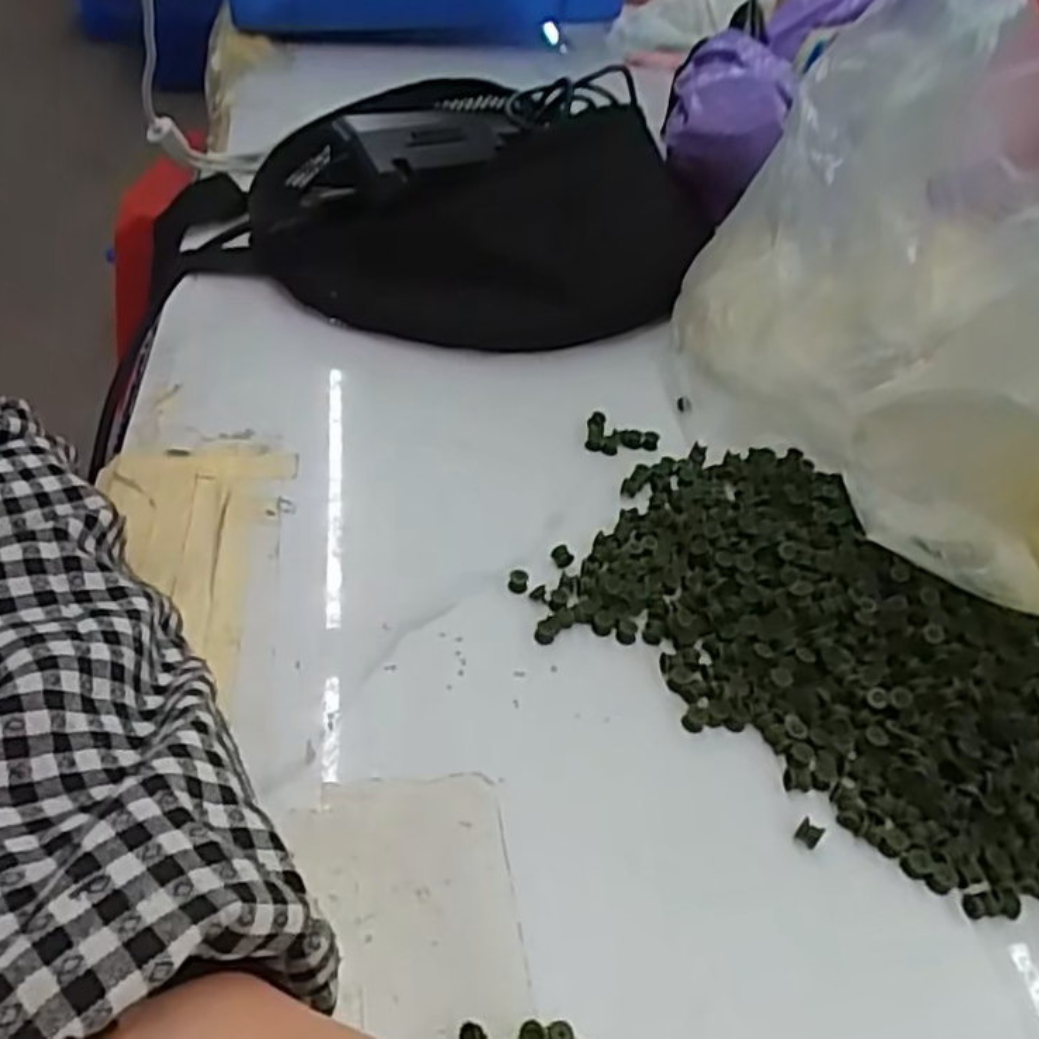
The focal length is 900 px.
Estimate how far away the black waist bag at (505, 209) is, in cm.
49.4
